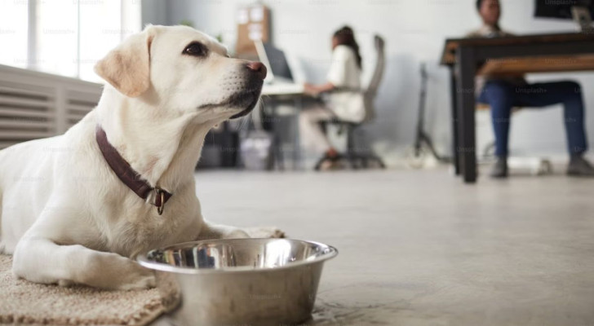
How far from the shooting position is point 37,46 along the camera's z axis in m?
3.75

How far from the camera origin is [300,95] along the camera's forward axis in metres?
6.26

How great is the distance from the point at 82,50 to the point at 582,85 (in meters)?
5.76

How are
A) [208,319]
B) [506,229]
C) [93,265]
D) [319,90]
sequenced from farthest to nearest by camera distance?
[319,90], [506,229], [93,265], [208,319]

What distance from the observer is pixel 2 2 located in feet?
10.6

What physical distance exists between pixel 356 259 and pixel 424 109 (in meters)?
6.00

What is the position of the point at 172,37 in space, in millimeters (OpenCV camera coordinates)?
(-292, -294, 1225)

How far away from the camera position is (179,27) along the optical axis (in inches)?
50.4

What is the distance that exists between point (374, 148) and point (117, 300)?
20.9 feet

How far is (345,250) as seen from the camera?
1.42 metres

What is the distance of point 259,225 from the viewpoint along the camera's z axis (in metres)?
1.91

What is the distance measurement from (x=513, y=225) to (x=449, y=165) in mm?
4861

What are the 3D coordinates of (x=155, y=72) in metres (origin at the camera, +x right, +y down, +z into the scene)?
(-0.32, -0.21, 1.18)

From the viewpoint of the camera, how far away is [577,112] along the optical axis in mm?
4043

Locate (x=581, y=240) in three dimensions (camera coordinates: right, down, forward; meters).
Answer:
(0.79, 0.22, 1.46)

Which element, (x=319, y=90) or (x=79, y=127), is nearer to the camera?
(x=79, y=127)

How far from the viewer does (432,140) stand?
6.98 meters

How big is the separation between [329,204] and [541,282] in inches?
63.6

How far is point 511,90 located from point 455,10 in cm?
333

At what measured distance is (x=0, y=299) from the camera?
0.94 metres

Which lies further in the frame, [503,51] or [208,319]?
[503,51]

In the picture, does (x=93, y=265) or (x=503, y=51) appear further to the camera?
(x=503, y=51)

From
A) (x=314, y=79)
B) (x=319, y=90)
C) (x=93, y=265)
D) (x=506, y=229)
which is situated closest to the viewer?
(x=93, y=265)
